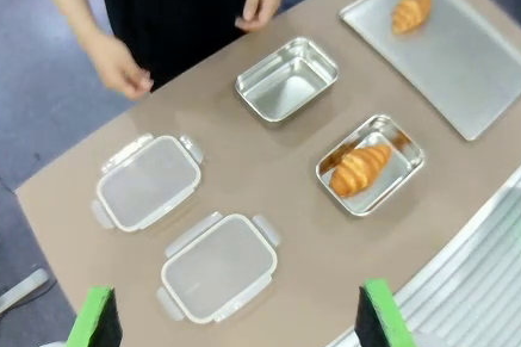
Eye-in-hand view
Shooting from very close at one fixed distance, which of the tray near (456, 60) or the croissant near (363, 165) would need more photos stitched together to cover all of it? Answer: the tray
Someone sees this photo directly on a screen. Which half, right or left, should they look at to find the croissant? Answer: right
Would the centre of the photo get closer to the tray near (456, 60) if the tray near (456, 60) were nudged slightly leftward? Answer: yes
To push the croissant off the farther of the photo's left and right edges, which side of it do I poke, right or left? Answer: right
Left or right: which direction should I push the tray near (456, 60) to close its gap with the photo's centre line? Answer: left
